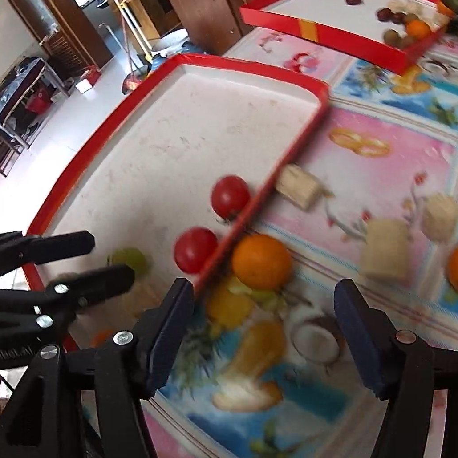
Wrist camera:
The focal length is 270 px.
- To shrink the gap between the orange at (261, 260) and the dark purple fruit at (384, 13), which way in the picture should the orange at (261, 260) be slid, right or left?
= right
- Which direction, right or left, is a sideways-moving arm going if it passes over the red tomato at (196, 244) before the dark purple fruit at (384, 13)?
= right
- If you ran a tape measure from the lens to each object, which of the red tomato at (196, 244) or the dark purple fruit at (384, 13) would give the smaller reading?
= the red tomato
